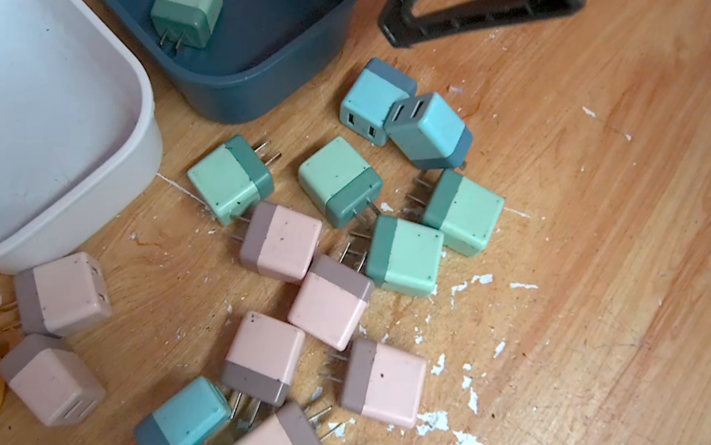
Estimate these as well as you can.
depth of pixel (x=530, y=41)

Close to 39.8 cm.

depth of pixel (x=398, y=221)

Close to 29.9 cm.

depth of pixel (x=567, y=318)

Close to 31.6 cm.

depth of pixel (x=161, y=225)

Close to 30.6 cm.

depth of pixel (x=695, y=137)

Close to 38.0 cm.

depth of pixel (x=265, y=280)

Close to 30.1 cm.

